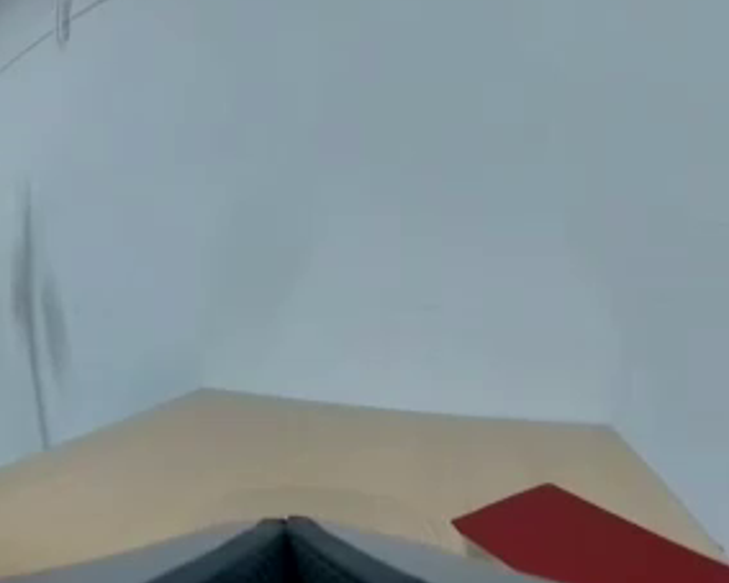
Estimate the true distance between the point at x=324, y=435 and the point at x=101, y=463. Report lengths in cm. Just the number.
40.3

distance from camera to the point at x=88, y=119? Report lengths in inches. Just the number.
42.7

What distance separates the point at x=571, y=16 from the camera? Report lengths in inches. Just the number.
30.8

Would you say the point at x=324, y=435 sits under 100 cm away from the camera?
Yes.

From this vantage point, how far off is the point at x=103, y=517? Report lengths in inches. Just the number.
14.2

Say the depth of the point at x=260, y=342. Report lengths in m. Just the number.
0.952

